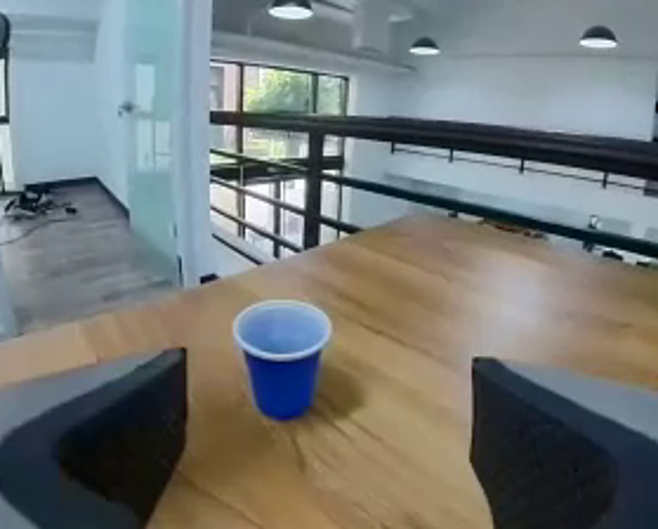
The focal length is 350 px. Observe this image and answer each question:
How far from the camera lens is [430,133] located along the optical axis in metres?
0.951

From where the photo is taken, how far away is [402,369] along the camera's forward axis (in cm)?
34.6

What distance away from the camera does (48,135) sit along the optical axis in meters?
3.329

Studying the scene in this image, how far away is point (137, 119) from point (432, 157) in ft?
21.121

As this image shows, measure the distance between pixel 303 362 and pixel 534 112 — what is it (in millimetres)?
6867

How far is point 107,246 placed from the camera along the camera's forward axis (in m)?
2.392

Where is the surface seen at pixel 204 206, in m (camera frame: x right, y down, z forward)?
(-0.665, -0.292, 1.809)

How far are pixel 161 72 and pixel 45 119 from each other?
3.024 m

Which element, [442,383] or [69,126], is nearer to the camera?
[442,383]

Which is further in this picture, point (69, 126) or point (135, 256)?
point (69, 126)

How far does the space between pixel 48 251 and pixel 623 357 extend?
9.794ft

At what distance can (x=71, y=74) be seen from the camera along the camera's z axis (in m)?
3.219

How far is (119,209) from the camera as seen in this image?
126.09 inches

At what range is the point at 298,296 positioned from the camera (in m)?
0.460

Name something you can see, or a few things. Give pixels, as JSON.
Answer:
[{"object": "blue cup", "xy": [281, 355]}]

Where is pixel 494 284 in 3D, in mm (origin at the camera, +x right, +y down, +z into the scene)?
(243, 36, 508)

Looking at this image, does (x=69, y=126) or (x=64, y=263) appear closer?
(x=64, y=263)

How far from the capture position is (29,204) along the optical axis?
2762mm
